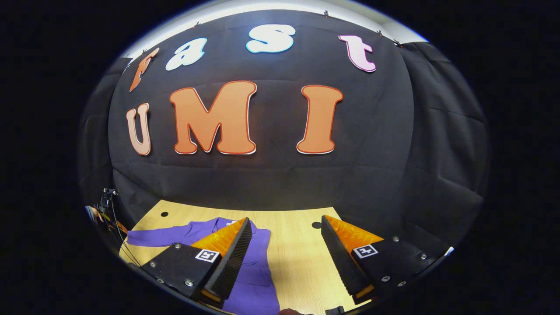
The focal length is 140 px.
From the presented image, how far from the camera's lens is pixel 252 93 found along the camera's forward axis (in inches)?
16.29

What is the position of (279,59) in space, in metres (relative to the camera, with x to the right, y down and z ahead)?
(-0.005, -0.405, 0.368)

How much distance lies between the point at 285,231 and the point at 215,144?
510 millimetres

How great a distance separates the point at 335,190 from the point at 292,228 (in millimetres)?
292

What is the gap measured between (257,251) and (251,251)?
20 mm

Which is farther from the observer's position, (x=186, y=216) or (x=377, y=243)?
(x=186, y=216)

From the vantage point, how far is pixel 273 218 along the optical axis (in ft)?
2.125

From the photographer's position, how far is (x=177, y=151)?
0.480 m

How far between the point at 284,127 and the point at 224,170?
309 mm

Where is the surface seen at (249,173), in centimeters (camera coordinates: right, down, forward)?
(-12.8, 5.8, 56.2)

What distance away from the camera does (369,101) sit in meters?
0.450

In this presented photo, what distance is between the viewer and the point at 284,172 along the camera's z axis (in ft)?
1.871

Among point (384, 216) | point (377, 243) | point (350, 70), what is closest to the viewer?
point (377, 243)

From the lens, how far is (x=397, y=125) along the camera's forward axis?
0.485 m

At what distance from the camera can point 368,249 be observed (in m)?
0.062

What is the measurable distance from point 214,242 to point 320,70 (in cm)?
57.8

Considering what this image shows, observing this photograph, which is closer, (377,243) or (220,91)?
(377,243)

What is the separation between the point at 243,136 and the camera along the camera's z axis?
0.478 metres

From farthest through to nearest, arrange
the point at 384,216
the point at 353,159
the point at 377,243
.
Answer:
the point at 384,216, the point at 353,159, the point at 377,243

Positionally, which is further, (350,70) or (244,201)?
(244,201)

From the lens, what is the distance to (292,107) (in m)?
0.450

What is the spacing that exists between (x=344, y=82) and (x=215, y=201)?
853mm

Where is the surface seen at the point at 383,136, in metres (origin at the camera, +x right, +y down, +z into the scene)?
(0.467, -0.128, 0.511)
